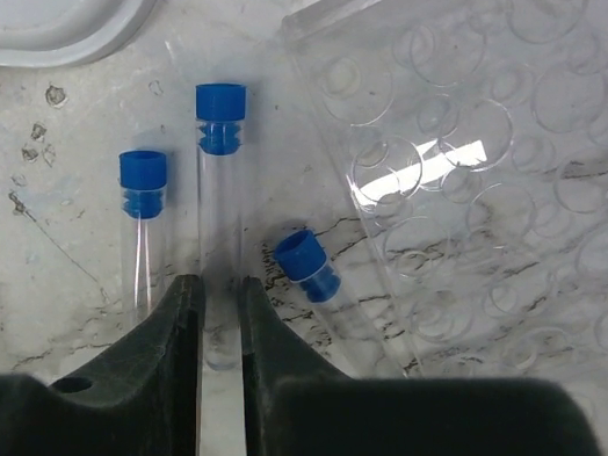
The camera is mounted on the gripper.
In camera coordinates, pixel (231, 315) has a depth of 0.154 meters.
From the viewpoint of this photo, pixel (403, 98) is 0.136 meters away.
Of pixel (251, 106) and pixel (23, 2), the camera is closer to pixel (23, 2).
The actual distance between pixel (295, 341) and pixel (251, 106) is close to 0.069 meters.
Compared with pixel (295, 341), pixel (313, 4) is farther from the lens by 0.033 meters.
